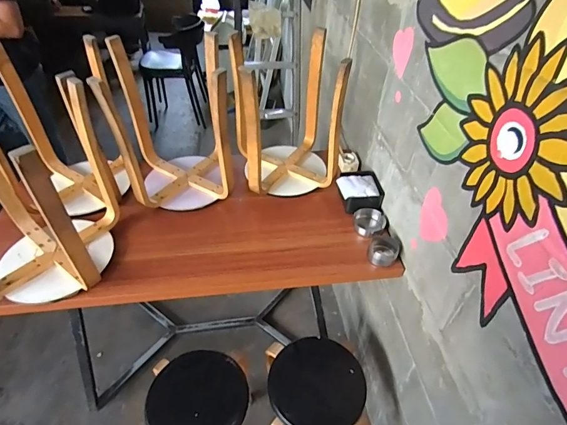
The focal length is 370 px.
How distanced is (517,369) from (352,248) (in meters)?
0.516

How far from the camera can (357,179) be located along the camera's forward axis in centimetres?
118.2

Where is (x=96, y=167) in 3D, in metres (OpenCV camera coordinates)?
(-0.516, -0.125, 1.012)

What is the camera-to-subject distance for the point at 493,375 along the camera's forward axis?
27.08 inches

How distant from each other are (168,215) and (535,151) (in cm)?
96.9

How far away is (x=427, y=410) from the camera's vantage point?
3.135 ft

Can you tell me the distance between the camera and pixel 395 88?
1.049 m

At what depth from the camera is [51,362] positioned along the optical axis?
4.978ft

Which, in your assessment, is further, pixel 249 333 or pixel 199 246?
pixel 249 333

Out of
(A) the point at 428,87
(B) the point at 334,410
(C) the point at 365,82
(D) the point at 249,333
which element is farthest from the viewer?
(D) the point at 249,333

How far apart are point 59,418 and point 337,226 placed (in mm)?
1284

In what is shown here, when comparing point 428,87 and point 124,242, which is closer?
point 428,87

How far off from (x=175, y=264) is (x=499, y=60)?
34.71 inches

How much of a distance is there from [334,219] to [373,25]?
645 mm

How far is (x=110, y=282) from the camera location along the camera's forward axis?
3.177 feet

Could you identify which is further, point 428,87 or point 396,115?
point 396,115

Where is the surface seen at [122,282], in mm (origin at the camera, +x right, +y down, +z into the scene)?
(-427, 185, 973)

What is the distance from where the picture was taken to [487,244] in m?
0.690

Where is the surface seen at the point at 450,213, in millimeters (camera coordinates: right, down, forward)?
(365, 2, 802)

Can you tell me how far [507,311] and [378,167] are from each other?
64.2 centimetres

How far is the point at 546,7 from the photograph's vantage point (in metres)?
0.548

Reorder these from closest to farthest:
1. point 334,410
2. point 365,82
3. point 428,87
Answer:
point 428,87
point 334,410
point 365,82

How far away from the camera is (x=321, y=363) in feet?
3.588
